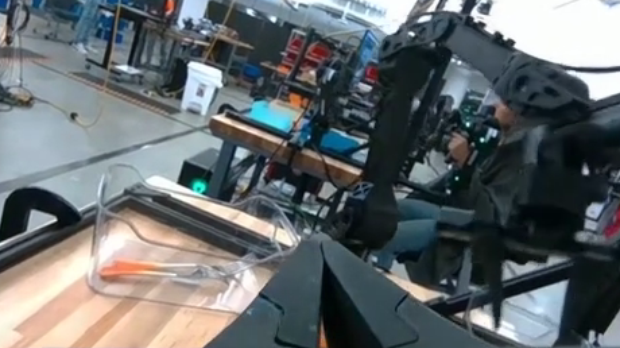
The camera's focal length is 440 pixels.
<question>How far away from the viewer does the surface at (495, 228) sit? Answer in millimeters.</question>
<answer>416 mm</answer>
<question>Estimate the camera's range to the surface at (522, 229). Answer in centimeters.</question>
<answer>40.8 cm</answer>
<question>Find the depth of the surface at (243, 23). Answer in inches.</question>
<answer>211.3 in</answer>
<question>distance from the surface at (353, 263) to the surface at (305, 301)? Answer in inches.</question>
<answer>0.8 in</answer>
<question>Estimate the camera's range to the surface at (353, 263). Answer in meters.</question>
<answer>0.090 m</answer>
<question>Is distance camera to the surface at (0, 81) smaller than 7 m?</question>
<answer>Yes</answer>
